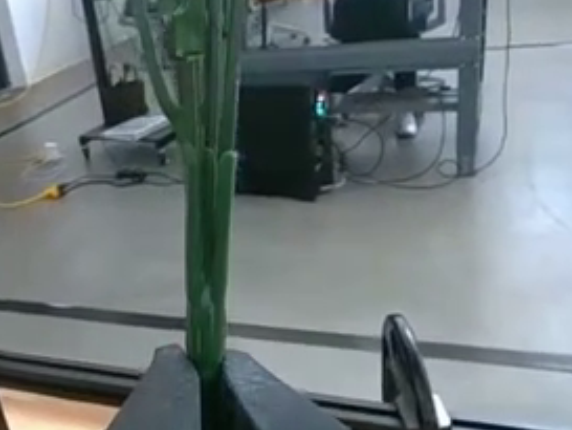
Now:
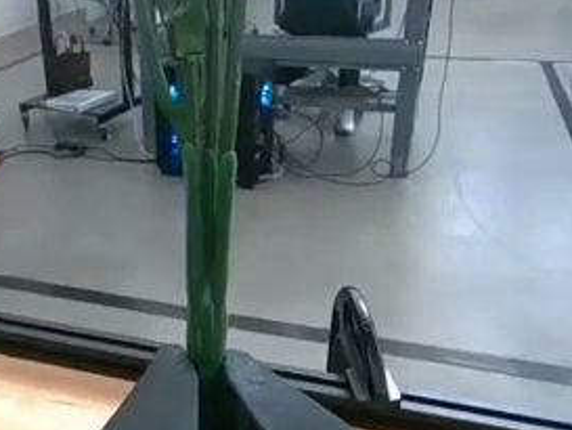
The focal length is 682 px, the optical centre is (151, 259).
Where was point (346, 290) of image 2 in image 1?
[392, 318]
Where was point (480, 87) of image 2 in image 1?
[548, 74]
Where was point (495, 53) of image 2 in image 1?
[561, 37]
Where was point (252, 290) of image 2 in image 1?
[316, 305]
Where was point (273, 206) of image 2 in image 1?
[335, 217]
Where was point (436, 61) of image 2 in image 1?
[497, 52]
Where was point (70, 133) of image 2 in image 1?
[129, 161]
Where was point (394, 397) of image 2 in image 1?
[444, 424]
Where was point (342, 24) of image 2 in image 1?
[393, 26]
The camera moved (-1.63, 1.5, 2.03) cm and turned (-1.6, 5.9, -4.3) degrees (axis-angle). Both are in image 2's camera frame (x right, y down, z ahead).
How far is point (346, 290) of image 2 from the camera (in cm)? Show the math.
Match in image 1: (392, 318)
Lens distortion: small
Corrected for the turn = (392, 318) rotated by (1.6, -5.9, 4.3) degrees = (311, 312)
Shift in x = 311 - 346 = -35 px
Pixels from centre = 311 - 151 = 160 px
Depth = (focal length · move right - pixels from centre · move ahead) / shift = (682 · (-1.63) - 160 · 2.03) / (-35) = (-1111.66 - 324.8) / (-35) = -1436.46 / (-35) = 41.0 cm
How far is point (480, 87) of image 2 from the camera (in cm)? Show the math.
Match in image 1: (548, 74)
Lens distortion: small
Corrected for the turn = (548, 74) rotated by (1.6, -5.9, 4.3) degrees = (474, 90)
Shift in x = 474 - 480 = -6 px, too small to triangulate
Estimated depth ≈ 378.2 cm
